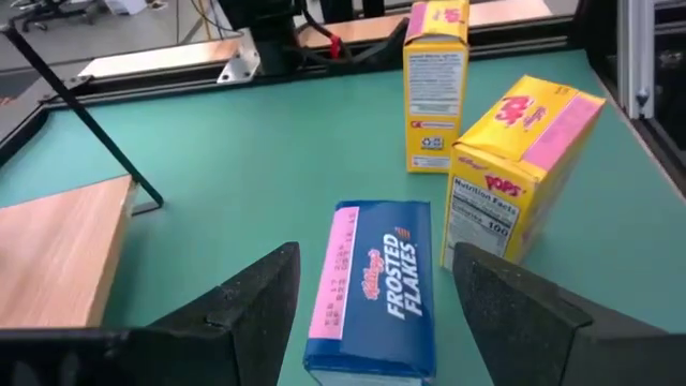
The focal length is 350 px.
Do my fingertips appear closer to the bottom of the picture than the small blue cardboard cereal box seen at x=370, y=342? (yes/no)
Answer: No
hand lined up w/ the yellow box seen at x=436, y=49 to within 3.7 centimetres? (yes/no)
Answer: No
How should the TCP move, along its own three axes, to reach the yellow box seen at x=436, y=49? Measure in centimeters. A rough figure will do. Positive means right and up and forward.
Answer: 5, 7, 15
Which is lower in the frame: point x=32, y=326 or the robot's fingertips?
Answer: Point x=32, y=326
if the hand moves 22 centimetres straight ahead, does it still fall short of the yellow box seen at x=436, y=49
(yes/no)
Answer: No
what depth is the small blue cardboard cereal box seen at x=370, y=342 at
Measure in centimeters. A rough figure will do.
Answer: 11
